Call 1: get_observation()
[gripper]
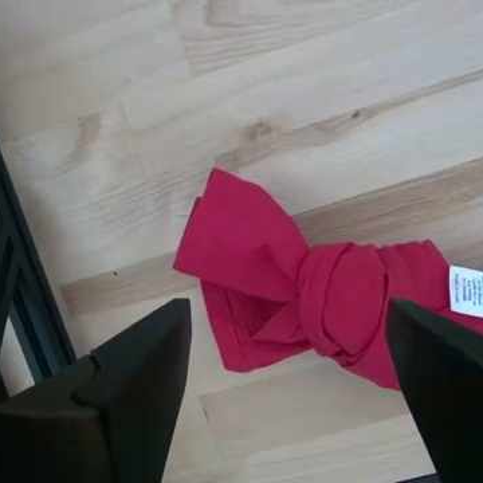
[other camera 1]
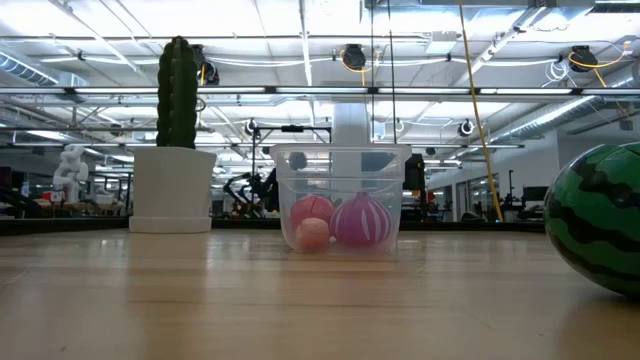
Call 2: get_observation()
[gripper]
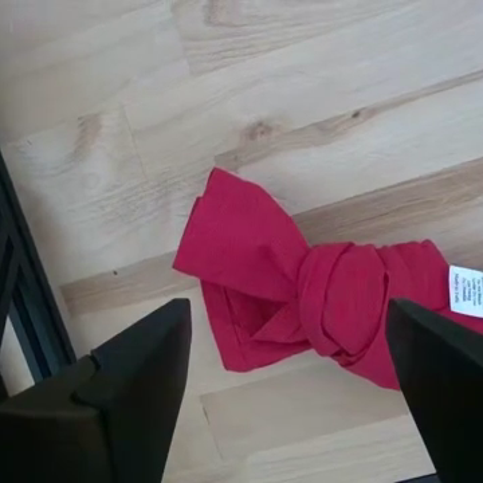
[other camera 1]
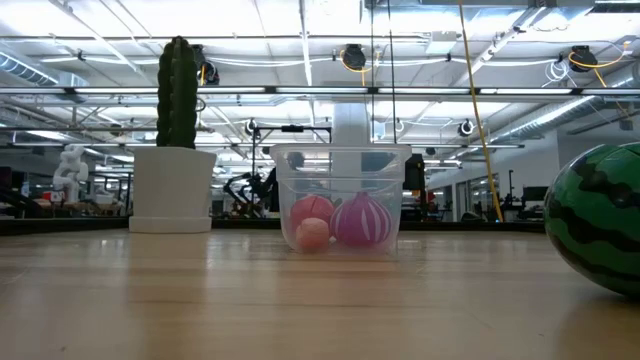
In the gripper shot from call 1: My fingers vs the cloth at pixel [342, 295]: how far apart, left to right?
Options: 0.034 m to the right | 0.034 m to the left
0.034 m to the right
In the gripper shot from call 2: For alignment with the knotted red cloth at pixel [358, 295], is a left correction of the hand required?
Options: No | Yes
No
